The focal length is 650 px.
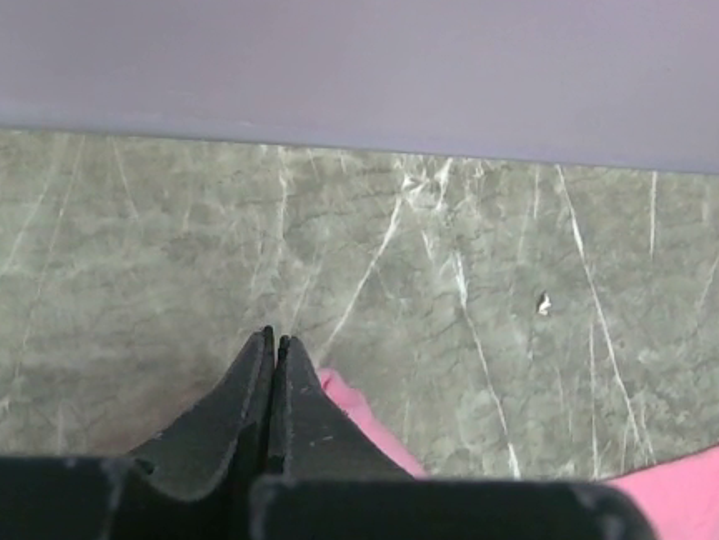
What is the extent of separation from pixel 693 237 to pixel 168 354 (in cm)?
38.1

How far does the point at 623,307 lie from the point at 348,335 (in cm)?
20.1

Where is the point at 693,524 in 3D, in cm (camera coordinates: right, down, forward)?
(20.7, 15.8, 41.9)

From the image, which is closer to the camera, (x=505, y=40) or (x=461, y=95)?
(x=505, y=40)

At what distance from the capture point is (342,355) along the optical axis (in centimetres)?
32.9

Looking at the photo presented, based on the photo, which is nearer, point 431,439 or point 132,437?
point 132,437

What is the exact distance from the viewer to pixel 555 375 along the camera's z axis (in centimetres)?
39.3

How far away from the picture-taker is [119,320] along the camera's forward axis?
0.280 metres

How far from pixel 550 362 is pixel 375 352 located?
11.8cm

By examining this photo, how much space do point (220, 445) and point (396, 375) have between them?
10.39 inches

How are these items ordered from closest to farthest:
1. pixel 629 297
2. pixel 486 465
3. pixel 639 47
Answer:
pixel 639 47, pixel 486 465, pixel 629 297

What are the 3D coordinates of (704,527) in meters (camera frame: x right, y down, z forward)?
(0.216, 0.162, 0.424)

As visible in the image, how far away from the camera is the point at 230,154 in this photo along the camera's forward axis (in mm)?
322

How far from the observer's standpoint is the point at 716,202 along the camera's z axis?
0.503m

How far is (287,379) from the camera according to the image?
0.369 ft

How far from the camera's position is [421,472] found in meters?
0.337

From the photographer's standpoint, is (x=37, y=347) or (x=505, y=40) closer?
(x=37, y=347)

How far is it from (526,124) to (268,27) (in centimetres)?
18.0

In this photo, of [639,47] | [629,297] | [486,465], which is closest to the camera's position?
[639,47]

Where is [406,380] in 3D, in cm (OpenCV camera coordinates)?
(2.4, 5.8, 34.4)

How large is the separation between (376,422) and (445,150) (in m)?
0.163

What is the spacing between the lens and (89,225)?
282 mm

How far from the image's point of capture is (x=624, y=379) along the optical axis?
42.0 cm
